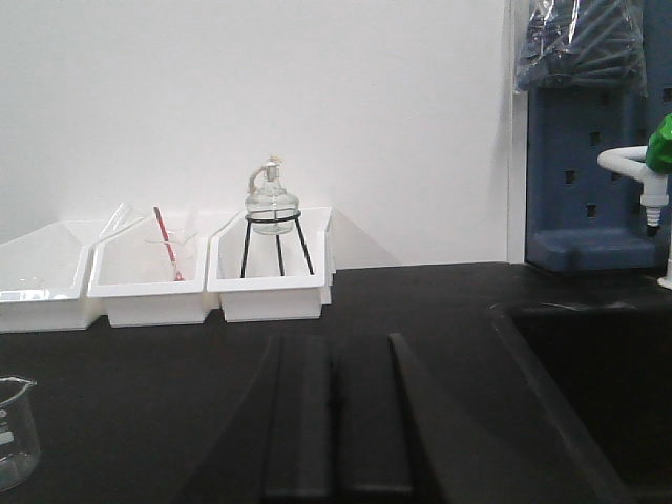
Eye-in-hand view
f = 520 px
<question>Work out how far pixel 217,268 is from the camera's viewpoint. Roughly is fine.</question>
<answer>~27 in</answer>
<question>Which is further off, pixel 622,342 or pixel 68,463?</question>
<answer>Pixel 622,342</answer>
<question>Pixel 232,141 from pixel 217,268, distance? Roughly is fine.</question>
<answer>~10 in</answer>
